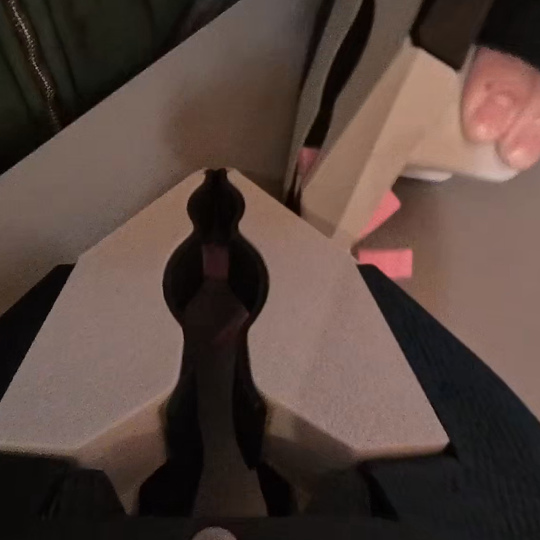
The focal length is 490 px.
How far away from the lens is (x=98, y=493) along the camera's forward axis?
0.06m

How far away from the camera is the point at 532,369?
16.8cm

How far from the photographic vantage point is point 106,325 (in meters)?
0.08

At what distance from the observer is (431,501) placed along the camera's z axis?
0.212ft

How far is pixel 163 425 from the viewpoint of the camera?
0.236 feet
